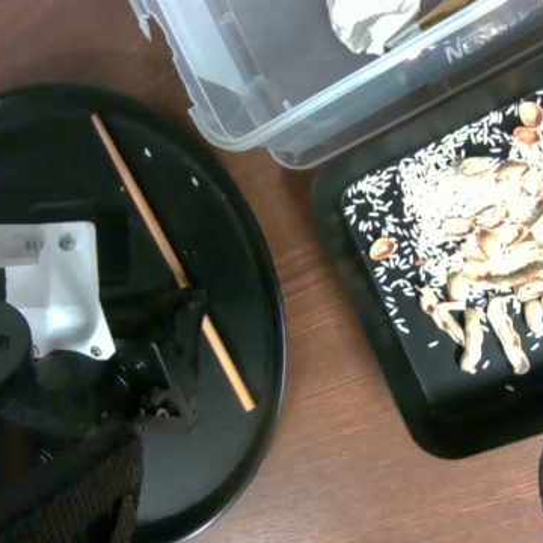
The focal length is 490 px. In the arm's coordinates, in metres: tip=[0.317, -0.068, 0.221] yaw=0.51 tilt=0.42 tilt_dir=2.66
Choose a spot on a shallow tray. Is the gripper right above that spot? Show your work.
Shallow tray: at (478, 412)
Where the gripper would land: (423, 298)
Error right in the image ≈ 0.037 m
Error up in the image ≈ -0.072 m
Image right, in the arm's axes = (cos(yaw), sin(yaw)) = (cos(0.51), sin(0.51)) = (0.873, 0.488)
Image up, in the arm's axes = (-sin(yaw), cos(yaw)) = (-0.488, 0.873)
Move = error right × image right + error up × image up = 0.037 × (0.873, 0.488) + (-0.072) × (-0.488, 0.873) = (0.067, -0.045) m
Goal = tip + move = (0.317, -0.068) + (0.067, -0.045) = (0.384, -0.113) m
Length of the move = √(0.067² + (-0.045)²) = 0.081 m
Lined up (within 0.02 m)? 0.081 ≥ 0.02, so no
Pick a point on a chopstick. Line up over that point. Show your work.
Chopstick: at (142, 205)
Where the gripper would land: (423, 298)
Error right in the image ≈ -0.198 m
Error up in the image ≈ 0.059 m
Image right, in the arm's axes = (cos(yaw), sin(yaw)) = (cos(0.51), sin(0.51)) = (0.873, 0.488)
Image up, in the arm's axes = (-sin(yaw), cos(yaw)) = (-0.488, 0.873)
Move = error right × image right + error up × image up = -0.198 × (0.873, 0.488) + 0.059 × (-0.488, 0.873) = (-0.202, -0.045) m
Goal = tip + move = (0.317, -0.068) + (-0.202, -0.045) = (0.115, -0.113) m
Length of the move = √((-0.202)² + (-0.045)²) = 0.207 m
Lined up to begin with (within 0.02 m)? 0.207 ≥ 0.02, so no
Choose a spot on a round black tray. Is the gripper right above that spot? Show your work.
Round black tray: at (12, 168)
Where the gripper would land: (423, 298)
Error right in the image ≈ -0.321 m
Error up in the image ≈ 0.090 m
Image right, in the arm's axes = (cos(yaw), sin(yaw)) = (cos(0.51), sin(0.51)) = (0.873, 0.488)
Image up, in the arm's axes = (-sin(yaw), cos(yaw)) = (-0.488, 0.873)
Move = error right × image right + error up × image up = -0.321 × (0.873, 0.488) + 0.090 × (-0.488, 0.873) = (-0.324, -0.078) m
Goal = tip + move = (0.317, -0.068) + (-0.324, -0.078) = (-0.007, -0.146) m
Length of the move = √((-0.324)² + (-0.078)²) = 0.333 m
Lined up (within 0.02 m)? 0.333 ≥ 0.02, so no
